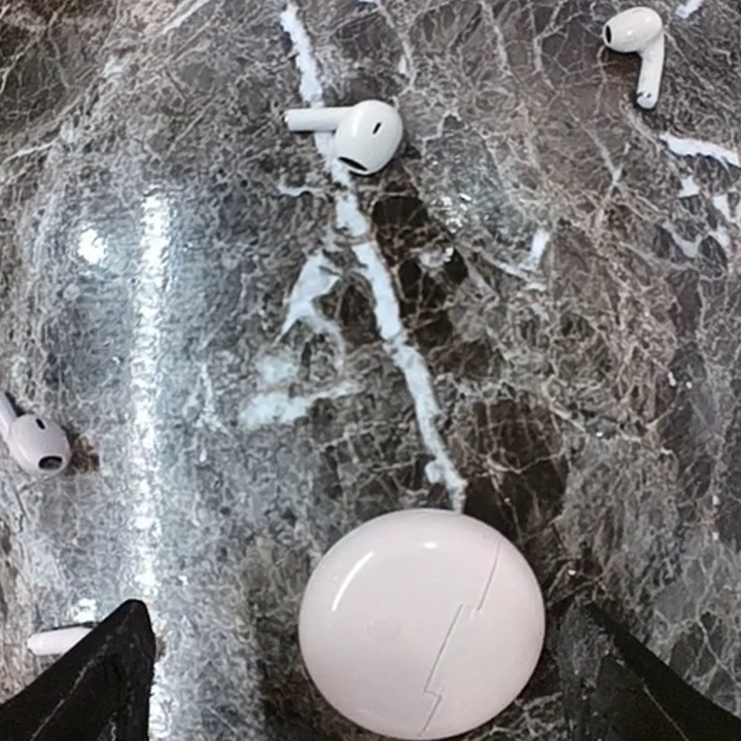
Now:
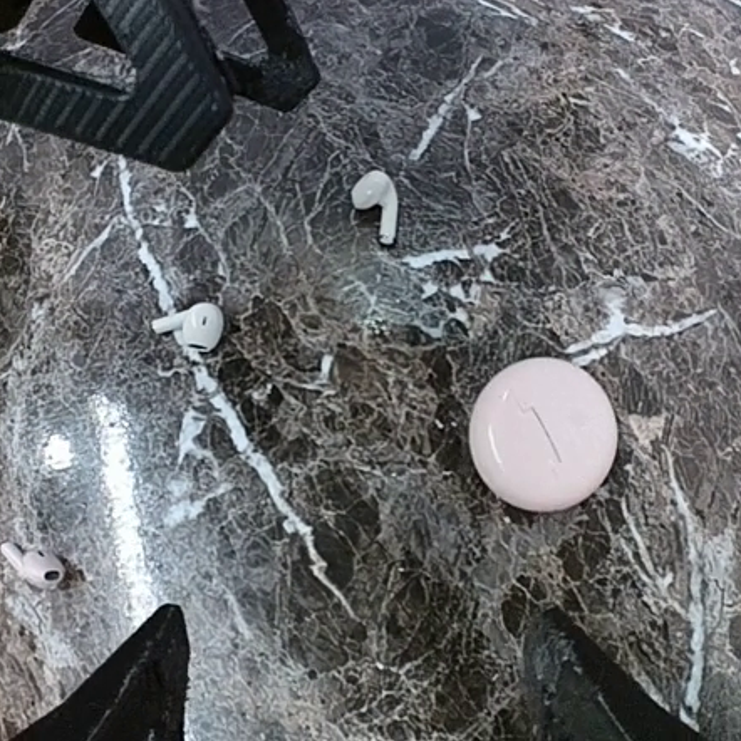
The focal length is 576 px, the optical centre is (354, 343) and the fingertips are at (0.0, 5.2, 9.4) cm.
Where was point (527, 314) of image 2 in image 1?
out of view
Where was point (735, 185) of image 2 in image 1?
out of view
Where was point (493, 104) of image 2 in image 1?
out of view
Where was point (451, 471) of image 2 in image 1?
[671, 451]
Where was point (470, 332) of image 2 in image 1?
[729, 265]
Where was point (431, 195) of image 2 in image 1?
[701, 68]
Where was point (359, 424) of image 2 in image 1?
[569, 347]
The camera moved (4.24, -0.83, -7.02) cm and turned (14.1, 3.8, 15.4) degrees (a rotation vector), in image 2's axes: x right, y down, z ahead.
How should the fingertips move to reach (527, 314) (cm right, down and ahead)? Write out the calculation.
Same point in image 1: out of view, so can't triangulate
Depth by eye ≈ 20.8 cm
Right of the camera ≈ 6.4 cm
Down from the camera ≈ -1.1 cm
Offset = (right, down, depth) − fingertips = (6.4, -1.1, 20.8) − (0.0, 5.2, 9.4) = (6.4, -6.3, 11.4) cm
Between the fingers? no
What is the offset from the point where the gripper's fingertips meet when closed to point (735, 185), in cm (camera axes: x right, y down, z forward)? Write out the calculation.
Same point in image 1: out of view, so can't triangulate
Depth by eye ≈ 22.5 cm
Right of the camera ≈ 18.0 cm
Down from the camera ≈ -7.5 cm
Offset = (right, down, depth) − fingertips = (18.0, -7.5, 22.5) − (0.0, 5.2, 9.4) = (18.0, -12.7, 13.1) cm
Between the fingers? no
